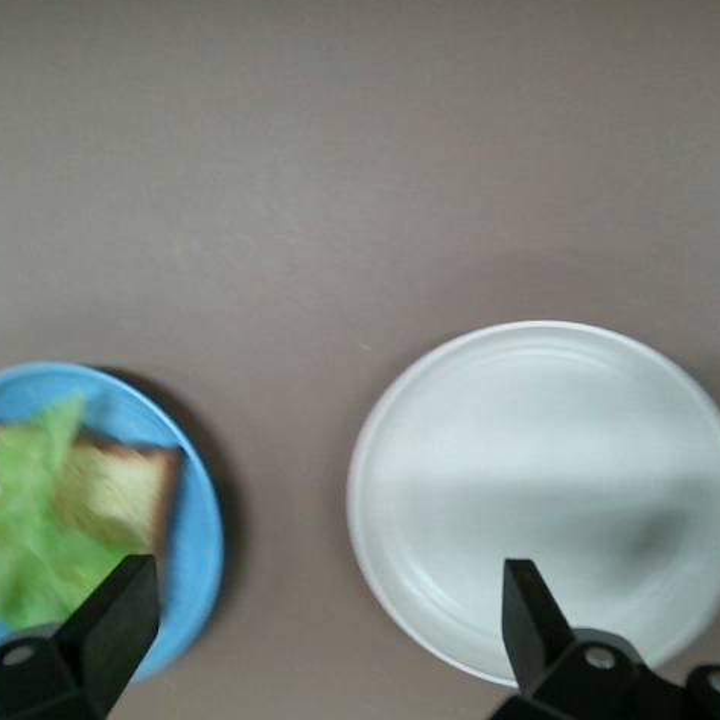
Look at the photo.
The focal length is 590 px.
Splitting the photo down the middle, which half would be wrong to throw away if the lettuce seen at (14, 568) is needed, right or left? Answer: left
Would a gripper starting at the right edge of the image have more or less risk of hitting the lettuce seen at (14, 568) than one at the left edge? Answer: less
